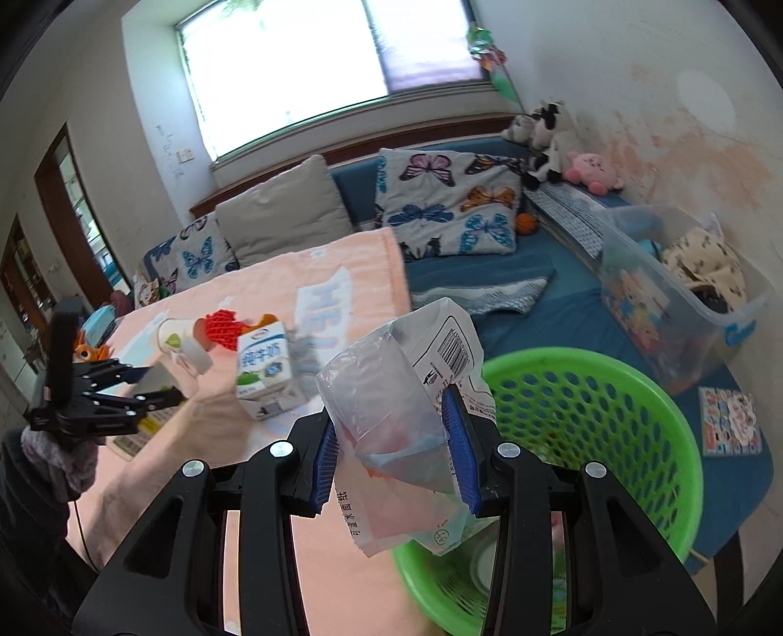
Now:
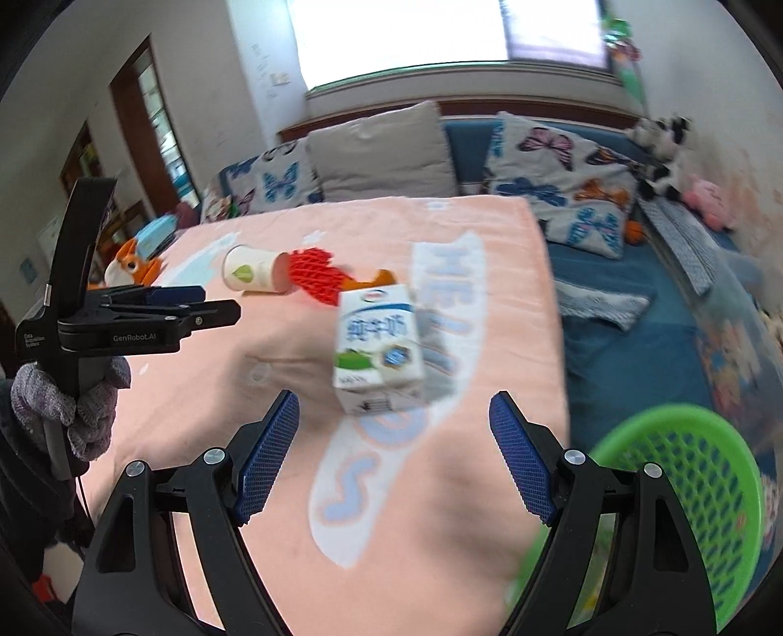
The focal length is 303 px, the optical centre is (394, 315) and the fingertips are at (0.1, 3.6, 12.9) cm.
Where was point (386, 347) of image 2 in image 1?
[267, 365]
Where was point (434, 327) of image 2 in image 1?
[310, 347]
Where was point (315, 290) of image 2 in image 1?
[226, 342]
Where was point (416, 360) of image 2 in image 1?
[285, 368]
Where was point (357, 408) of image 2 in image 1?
[259, 414]
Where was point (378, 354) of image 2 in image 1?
[262, 371]
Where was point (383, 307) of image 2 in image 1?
[266, 340]
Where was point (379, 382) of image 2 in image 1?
[263, 388]
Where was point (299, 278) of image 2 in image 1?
[212, 335]
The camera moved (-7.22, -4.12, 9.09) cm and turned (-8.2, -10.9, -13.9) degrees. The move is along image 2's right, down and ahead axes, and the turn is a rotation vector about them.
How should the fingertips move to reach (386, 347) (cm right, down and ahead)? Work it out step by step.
In image 1: (267, 365)
Lens distortion: too large to triangulate
Estimated depth ≈ 22.5 cm
Right of the camera = (x - centre x) × depth / focal length = (386 - 394) × 22.5 / 303 = -0.6 cm
Down from the camera = (y - centre y) × depth / focal length = (347 - 315) × 22.5 / 303 = 2.4 cm
From the fingertips = (right, down, depth) - fingertips = (-0.6, 2.4, 22.5) - (0.1, 3.6, 12.9) = (-0.7, -1.2, 9.6) cm
Would the fingertips close on that exact spot? no
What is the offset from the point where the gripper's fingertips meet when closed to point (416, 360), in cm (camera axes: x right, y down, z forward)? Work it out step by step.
In image 1: (285, 368)
Lens distortion: too large to triangulate
Estimated depth ≈ 21.2 cm
Right of the camera = (x - centre x) × depth / focal length = (416 - 394) × 21.2 / 303 = 1.5 cm
Down from the camera = (y - centre y) × depth / focal length = (360 - 315) × 21.2 / 303 = 3.1 cm
From the fingertips = (right, down, depth) - fingertips = (1.5, 3.1, 21.2) - (0.1, 3.6, 12.9) = (1.4, -0.5, 8.3) cm
Would the fingertips close on that exact spot? no
